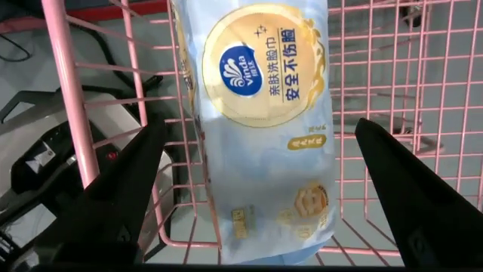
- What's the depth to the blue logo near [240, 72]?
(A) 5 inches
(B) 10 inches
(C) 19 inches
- (A) 5 inches
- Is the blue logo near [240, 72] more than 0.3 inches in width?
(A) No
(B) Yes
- (B) Yes
